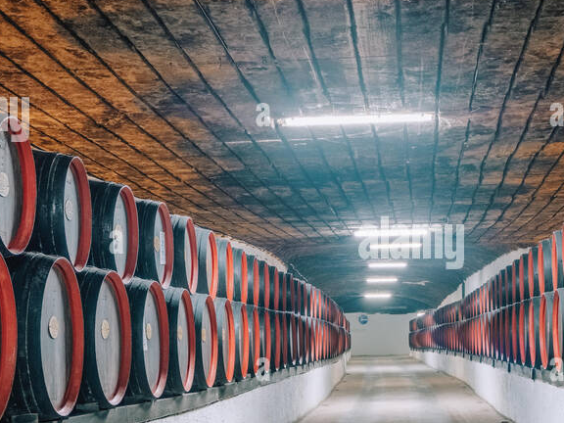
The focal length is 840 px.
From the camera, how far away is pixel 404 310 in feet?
156

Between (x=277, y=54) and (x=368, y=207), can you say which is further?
(x=368, y=207)

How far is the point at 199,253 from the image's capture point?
7.62 m

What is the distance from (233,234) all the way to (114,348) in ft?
33.5

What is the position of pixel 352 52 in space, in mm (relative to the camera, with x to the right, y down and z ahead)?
(484, -1056, 5728)

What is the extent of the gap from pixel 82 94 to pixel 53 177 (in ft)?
7.96

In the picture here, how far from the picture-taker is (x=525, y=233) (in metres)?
14.7

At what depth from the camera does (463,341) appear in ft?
63.6

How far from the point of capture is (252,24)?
5274mm

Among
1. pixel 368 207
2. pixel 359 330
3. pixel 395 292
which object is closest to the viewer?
pixel 368 207

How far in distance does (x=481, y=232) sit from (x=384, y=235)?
184cm

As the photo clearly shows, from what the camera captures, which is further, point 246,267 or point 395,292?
point 395,292

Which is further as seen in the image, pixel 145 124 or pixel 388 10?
pixel 145 124

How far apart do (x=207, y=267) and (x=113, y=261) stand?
240cm

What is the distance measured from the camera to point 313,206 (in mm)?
12066

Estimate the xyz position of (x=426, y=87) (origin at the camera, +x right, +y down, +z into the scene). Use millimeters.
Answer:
(1106, -944, 6443)

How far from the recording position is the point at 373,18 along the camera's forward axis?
513 centimetres

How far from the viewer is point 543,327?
8.21 meters

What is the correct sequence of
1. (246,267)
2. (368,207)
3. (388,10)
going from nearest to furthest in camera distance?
(388,10), (246,267), (368,207)

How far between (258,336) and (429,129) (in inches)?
127

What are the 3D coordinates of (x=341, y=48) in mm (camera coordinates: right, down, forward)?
(402, -1067, 5666)

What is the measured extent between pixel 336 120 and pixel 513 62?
78.7 inches

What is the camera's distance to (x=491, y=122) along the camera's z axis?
24.2 ft
